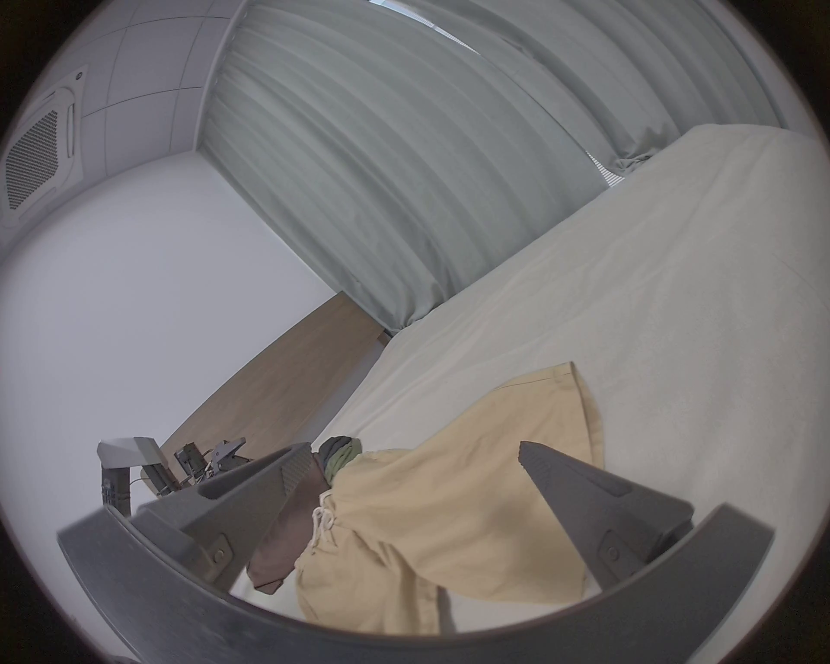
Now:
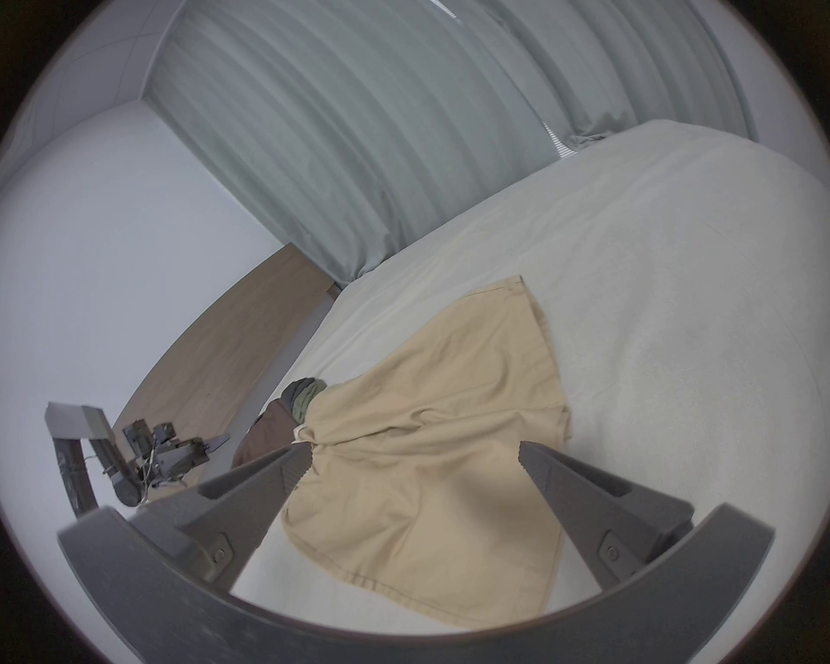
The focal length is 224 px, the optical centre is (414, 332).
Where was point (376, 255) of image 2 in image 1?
[425, 304]
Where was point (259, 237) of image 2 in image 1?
[313, 284]
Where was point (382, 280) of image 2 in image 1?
[428, 332]
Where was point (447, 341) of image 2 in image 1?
[476, 443]
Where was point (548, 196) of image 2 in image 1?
[601, 236]
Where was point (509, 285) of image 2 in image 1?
[557, 376]
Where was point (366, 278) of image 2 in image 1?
[413, 328]
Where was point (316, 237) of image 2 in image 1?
[366, 286]
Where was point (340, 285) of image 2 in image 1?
[390, 333]
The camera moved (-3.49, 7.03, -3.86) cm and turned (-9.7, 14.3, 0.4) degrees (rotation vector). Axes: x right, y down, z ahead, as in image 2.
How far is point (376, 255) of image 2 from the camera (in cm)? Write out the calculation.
Match in image 1: (425, 304)
Lens distortion: small
Corrected for the turn = (425, 304) rotated by (9.7, -14.3, -0.4) degrees = (367, 263)
Shift in x = 367 − 376 = -9 px, too small to triangulate
Estimated depth ≈ 125.6 cm
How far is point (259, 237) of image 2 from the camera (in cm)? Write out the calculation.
Match in image 1: (313, 284)
Lens distortion: too large to triangulate
Estimated depth ≈ 118.2 cm
